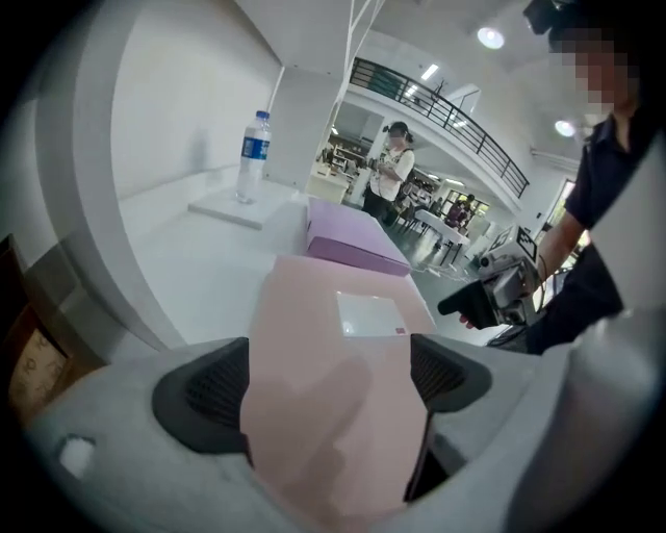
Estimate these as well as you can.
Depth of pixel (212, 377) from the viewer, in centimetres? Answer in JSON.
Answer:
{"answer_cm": 5.1}
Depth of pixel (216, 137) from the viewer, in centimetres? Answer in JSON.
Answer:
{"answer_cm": 31.3}
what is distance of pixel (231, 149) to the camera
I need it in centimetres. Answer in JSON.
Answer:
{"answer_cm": 39.8}
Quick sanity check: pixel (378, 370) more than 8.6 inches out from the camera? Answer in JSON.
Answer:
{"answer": false}
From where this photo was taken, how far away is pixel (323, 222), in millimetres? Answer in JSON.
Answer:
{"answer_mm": 334}
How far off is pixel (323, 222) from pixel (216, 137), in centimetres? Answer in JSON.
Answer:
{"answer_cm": 40.6}
